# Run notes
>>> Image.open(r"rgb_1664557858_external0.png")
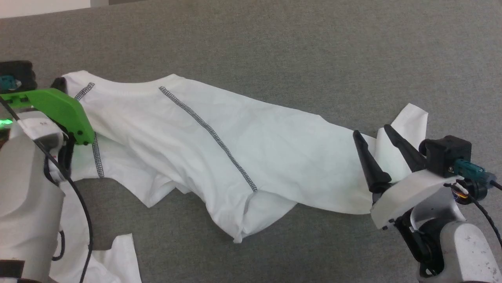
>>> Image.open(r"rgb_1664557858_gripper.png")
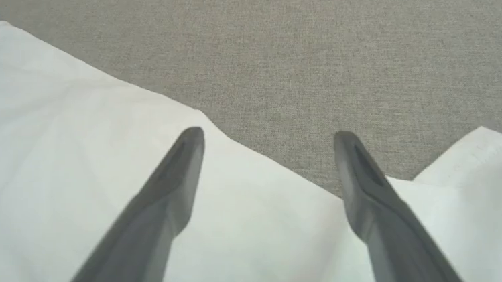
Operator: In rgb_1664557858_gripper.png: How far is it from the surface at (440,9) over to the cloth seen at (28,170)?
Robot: About 29.1 centimeters
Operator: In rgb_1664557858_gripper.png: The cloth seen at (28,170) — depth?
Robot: About 19.4 centimeters
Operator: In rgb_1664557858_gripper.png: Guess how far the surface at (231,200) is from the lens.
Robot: About 17.3 centimeters
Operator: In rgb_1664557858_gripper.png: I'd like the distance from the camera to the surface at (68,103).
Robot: About 21.7 centimeters
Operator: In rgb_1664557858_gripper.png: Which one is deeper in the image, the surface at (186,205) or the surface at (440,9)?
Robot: The surface at (440,9)
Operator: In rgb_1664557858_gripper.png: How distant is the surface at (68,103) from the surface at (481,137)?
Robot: About 24.5 centimeters
